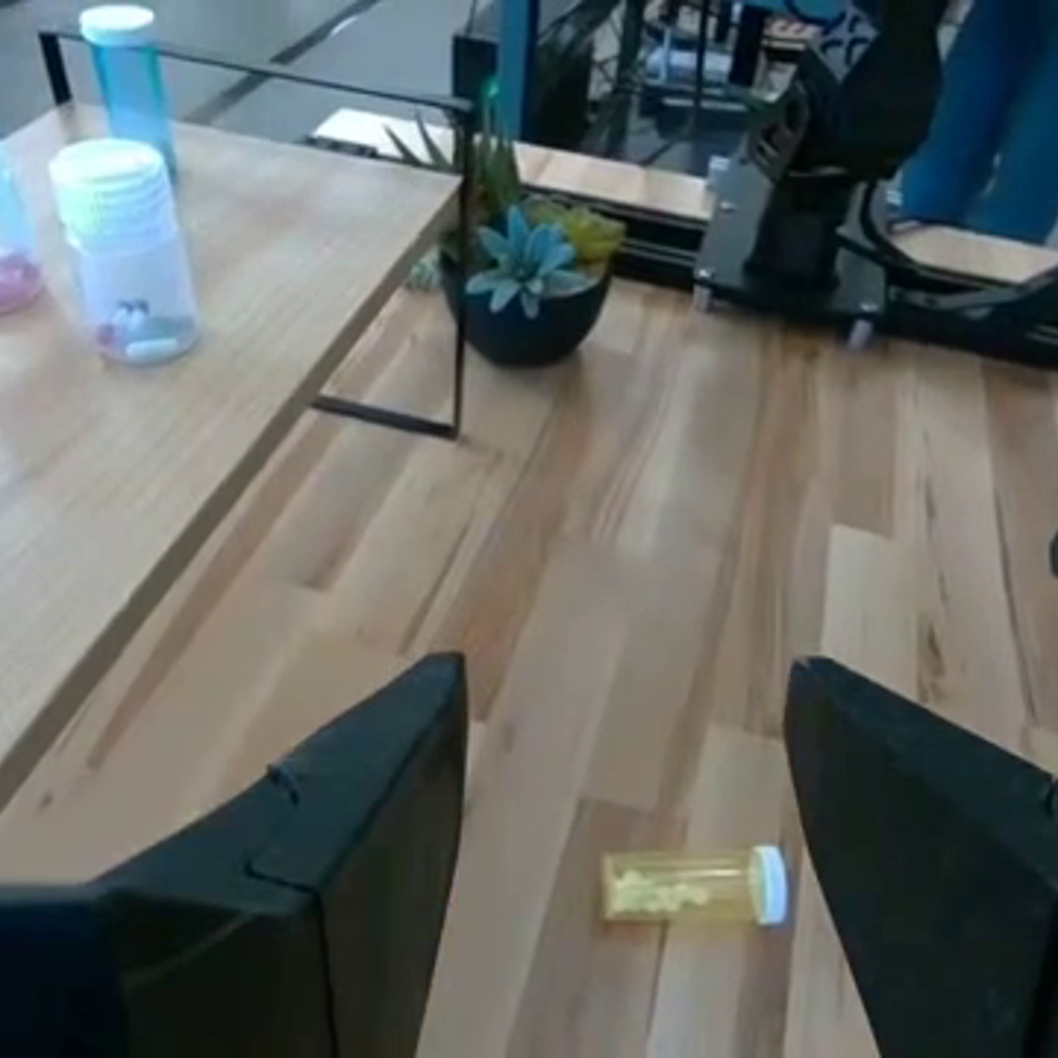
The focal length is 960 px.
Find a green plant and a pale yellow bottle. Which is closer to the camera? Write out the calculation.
Green plant: pixel (530, 251), depth ≈ 50.7 cm
Pale yellow bottle: pixel (665, 886), depth ≈ 35.2 cm
Compare the depths: 35.2 < 50.7
Closer to the camera: pale yellow bottle
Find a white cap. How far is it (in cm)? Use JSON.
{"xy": [765, 862], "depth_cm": 34.1}
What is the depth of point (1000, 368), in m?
0.63
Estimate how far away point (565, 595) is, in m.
0.46
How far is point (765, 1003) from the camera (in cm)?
32.7
